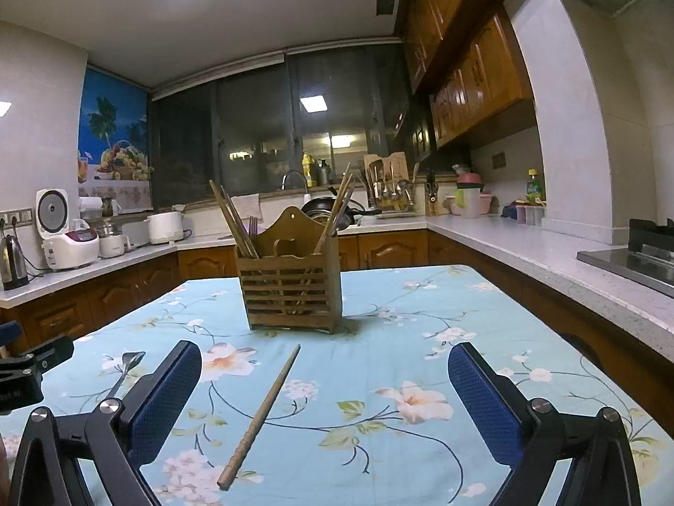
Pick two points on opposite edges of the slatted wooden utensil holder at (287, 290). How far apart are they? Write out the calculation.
True size ~ 18.6 cm
Edges: (284, 209), (291, 327)
Apparent size = sqrt((291 - 284)**2 + (327 - 209)**2) = 118 px
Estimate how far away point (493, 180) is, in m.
1.597
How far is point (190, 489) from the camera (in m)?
0.146
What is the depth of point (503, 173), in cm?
143.9
